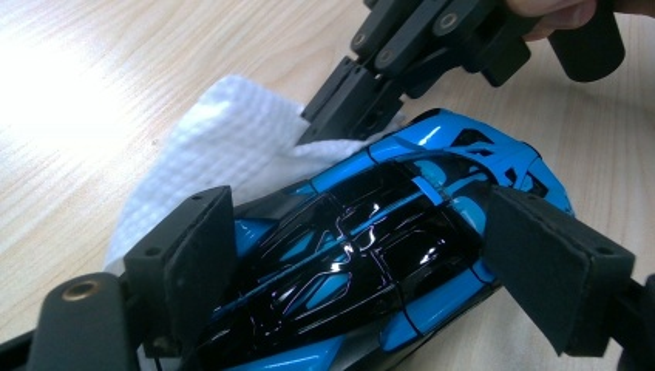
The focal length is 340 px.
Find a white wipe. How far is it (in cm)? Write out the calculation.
Location: (230, 147)
Endpoints: (195, 105), (244, 202)
Span in pixels = √((244 - 195)² + (202 - 105)²) = 109 px
Actual span ≈ 3.4 cm
Distance from the camera = focal length · actual span / span in pixels = 340 · 3.4 / 109 = 10.6 cm
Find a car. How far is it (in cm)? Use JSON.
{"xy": [362, 272], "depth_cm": 9.2}
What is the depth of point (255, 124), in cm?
10.8
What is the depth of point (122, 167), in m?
0.153
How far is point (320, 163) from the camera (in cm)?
12.3
